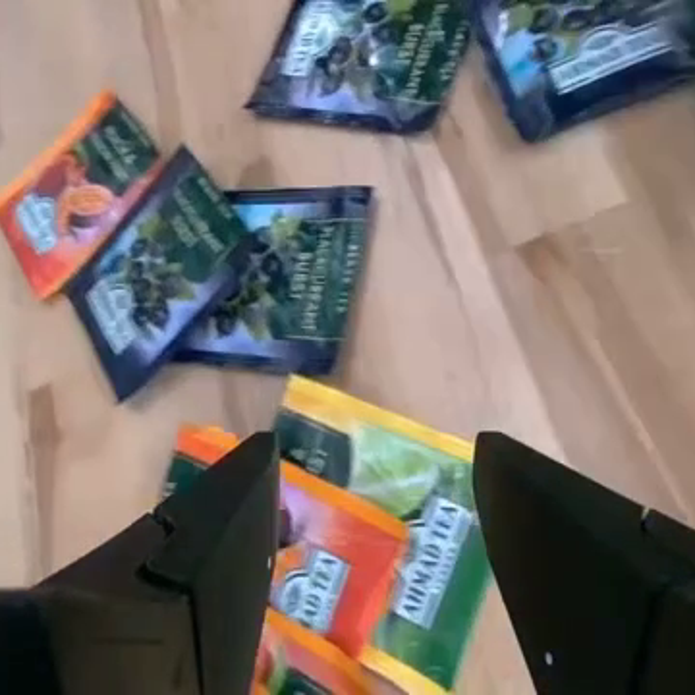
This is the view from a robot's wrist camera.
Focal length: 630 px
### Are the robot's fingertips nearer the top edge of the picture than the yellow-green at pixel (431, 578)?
yes

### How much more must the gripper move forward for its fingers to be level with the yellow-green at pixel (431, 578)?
3.5 centimeters

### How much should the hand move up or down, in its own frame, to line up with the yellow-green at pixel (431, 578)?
5.7 centimeters down

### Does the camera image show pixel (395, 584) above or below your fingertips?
below

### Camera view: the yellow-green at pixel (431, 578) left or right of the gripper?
right

